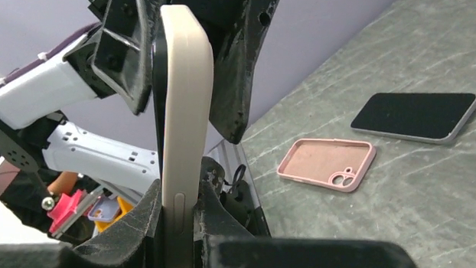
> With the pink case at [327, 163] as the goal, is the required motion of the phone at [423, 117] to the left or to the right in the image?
Left.
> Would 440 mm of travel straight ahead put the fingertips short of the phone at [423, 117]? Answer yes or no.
No.
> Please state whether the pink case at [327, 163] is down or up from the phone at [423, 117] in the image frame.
Down.
